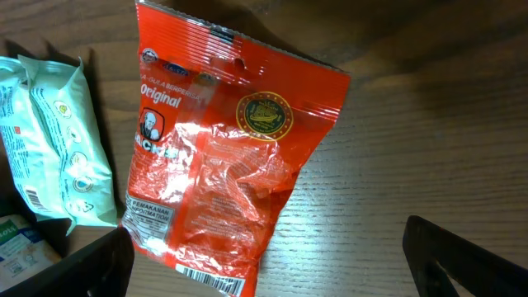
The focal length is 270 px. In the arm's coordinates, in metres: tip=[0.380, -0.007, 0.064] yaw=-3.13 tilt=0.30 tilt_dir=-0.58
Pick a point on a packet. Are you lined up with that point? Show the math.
Packet: at (61, 172)
Spot straight below the gripper: (287, 185)
Error right in the picture ~ -0.164 m
Error up in the picture ~ -0.009 m, ignoring height (the point only appears above the landing spot because of the viewpoint)
Picture right, in the arm's axes = (cos(yaw), sin(yaw)) = (cos(-3.13), sin(-3.13)) = (-1.000, -0.012)
Picture up, in the arm's axes = (-sin(yaw), cos(yaw)) = (0.012, -1.000)
Move = error right * picture right + error up * picture up = -0.164 * (-1.000, -0.012) + (-0.009) * (0.012, -1.000) = (0.164, 0.011) m
Target = tip + move = (0.380, -0.007) + (0.164, 0.011) = (0.544, 0.004) m
Distance to move = sqrt(0.164**2 + 0.011**2) = 0.164 m
Lined up (within 0.02 m)? 0.164 >= 0.02, so no
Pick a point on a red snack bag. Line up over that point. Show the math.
Red snack bag: at (242, 102)
Spot straight below the gripper: (287, 185)
Error right in the picture ~ -0.023 m
Error up in the picture ~ 0.045 m
Picture right, in the arm's axes = (cos(yaw), sin(yaw)) = (cos(-3.13), sin(-3.13)) = (-1.000, -0.012)
Picture up, in the arm's axes = (-sin(yaw), cos(yaw)) = (0.012, -1.000)
Move = error right * picture right + error up * picture up = -0.023 * (-1.000, -0.012) + 0.045 * (0.012, -1.000) = (0.024, -0.045) m
Target = tip + move = (0.380, -0.007) + (0.024, -0.045) = (0.404, -0.052) m
Distance to move = sqrt(0.024**2 + (-0.045)**2) = 0.051 m
Lined up to begin with (within 0.02 m)? 0.051 >= 0.02, so no
